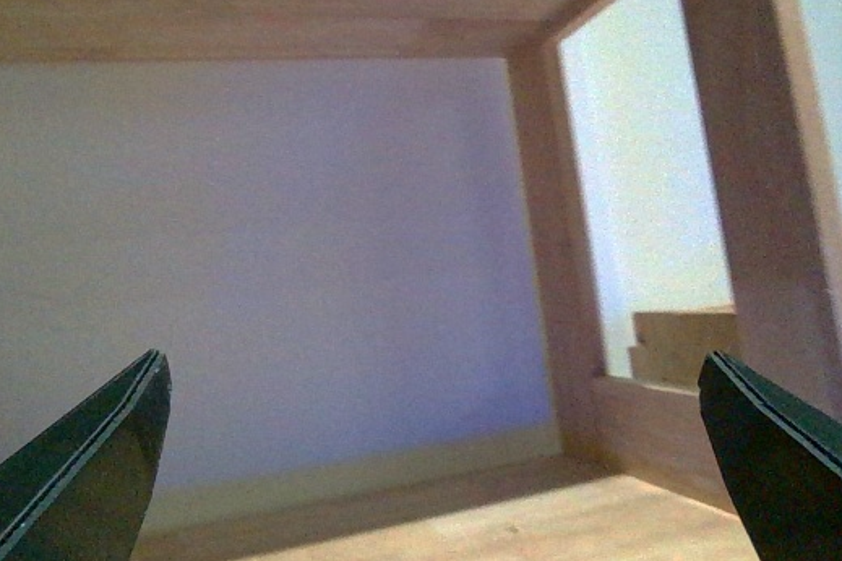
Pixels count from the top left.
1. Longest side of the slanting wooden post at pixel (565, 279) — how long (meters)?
roughly 0.388 m
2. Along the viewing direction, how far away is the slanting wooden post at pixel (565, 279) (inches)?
roughly 23.8 in
